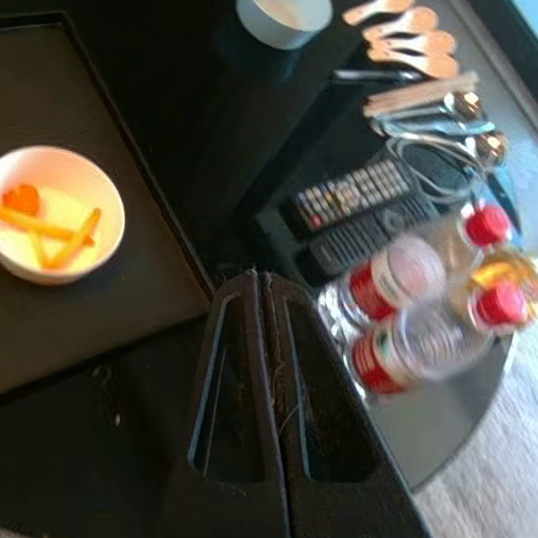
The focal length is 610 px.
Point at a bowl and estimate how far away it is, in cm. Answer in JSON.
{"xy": [284, 9], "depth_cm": 79.4}
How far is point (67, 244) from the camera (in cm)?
53.4
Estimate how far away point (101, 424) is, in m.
0.499
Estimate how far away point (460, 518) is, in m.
1.128
